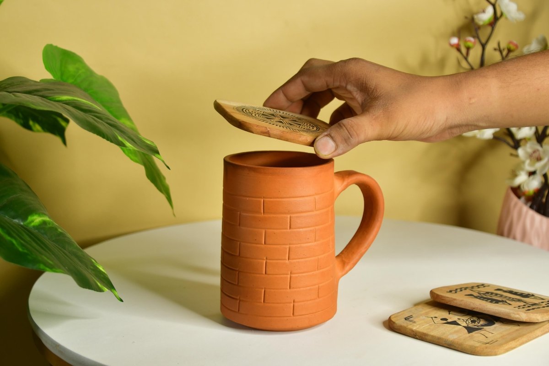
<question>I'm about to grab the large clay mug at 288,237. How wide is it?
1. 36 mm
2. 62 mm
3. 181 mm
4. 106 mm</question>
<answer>4</answer>
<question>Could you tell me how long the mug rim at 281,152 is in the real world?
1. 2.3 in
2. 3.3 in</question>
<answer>2</answer>
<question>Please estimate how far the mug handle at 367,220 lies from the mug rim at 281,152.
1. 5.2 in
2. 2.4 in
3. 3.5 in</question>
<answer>3</answer>
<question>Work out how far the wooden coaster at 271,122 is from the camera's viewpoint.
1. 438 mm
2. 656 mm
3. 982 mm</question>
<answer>2</answer>
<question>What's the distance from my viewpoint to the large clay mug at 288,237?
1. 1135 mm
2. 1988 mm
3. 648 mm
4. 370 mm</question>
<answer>3</answer>
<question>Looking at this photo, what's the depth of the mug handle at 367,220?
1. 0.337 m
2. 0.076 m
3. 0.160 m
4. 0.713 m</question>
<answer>4</answer>
